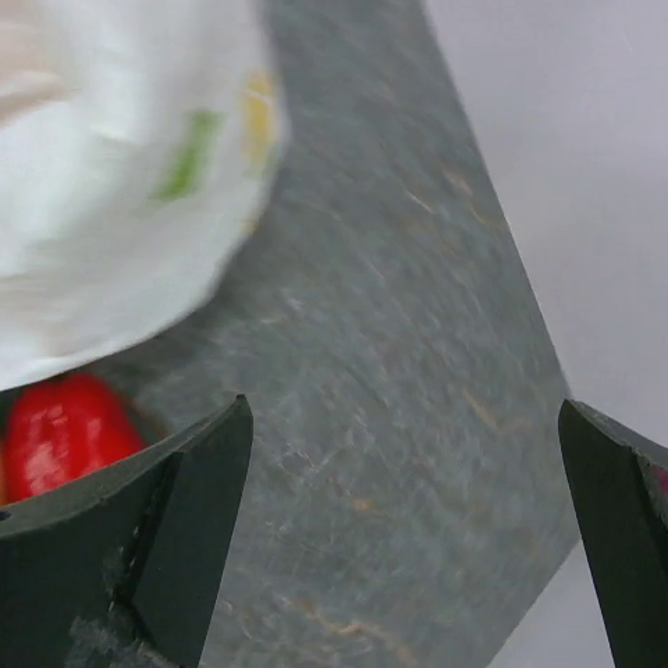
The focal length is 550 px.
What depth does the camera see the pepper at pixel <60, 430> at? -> Somewhere near 0.305 meters.
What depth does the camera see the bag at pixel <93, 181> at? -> Somewhere near 0.250 meters.
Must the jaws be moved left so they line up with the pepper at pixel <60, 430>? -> Yes
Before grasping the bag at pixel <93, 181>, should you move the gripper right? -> No
